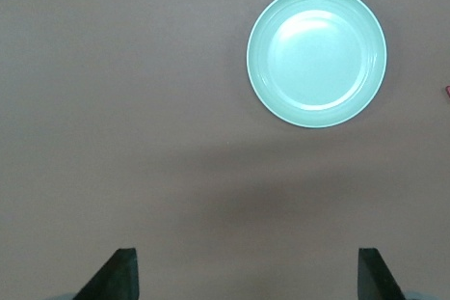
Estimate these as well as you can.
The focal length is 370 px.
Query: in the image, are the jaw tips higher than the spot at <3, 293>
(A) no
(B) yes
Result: B
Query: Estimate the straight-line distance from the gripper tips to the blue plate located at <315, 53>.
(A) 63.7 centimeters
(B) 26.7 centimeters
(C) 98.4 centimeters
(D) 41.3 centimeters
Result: D
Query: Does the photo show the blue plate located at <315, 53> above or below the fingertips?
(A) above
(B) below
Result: A
